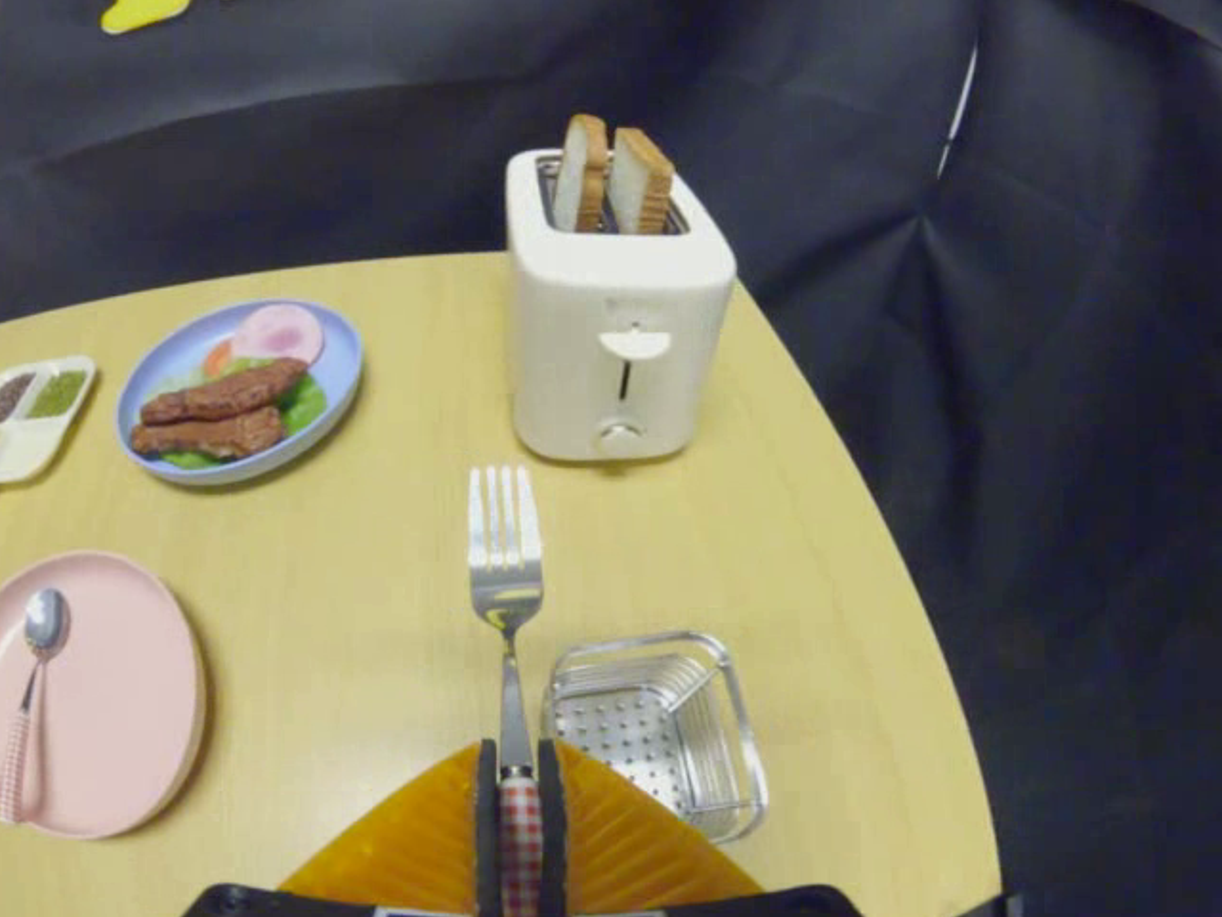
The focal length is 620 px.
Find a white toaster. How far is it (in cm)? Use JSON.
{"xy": [613, 295], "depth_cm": 29.5}
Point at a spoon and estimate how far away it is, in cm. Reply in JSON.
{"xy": [44, 610], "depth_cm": 29.0}
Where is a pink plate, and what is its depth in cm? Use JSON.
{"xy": [121, 677], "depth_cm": 28.1}
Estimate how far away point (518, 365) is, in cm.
37.1
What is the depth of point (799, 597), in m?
0.354
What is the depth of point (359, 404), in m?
0.454
